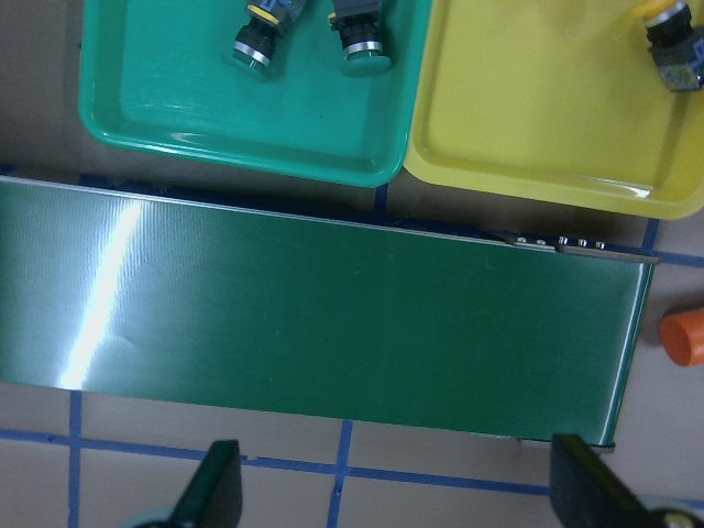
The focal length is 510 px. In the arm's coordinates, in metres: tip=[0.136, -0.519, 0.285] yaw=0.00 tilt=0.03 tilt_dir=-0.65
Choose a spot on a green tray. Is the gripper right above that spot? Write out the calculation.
Green tray: pixel (165, 88)
Spot straight below the gripper: (363, 304)
Offset right in the image ≈ -0.151 m
Offset up in the image ≈ 0.167 m
Image right, in the arm's axes = (cos(yaw), sin(yaw)) = (cos(0.00), sin(0.00)) = (1.000, 0.000)
Image up, in the arm's axes = (-sin(yaw), cos(yaw)) = (0.000, 1.000)
Move = offset right × image right + offset up × image up = -0.151 × (1.000, 0.000) + 0.167 × (0.000, 1.000) = (-0.151, 0.167) m
New position = tip + move = (0.136, -0.519) + (-0.151, 0.167) = (-0.015, -0.352) m
Distance to move = √((-0.151)² + 0.167²) = 0.225 m
Lined up (within 0.02 m)? 0.225 ≥ 0.02, so no
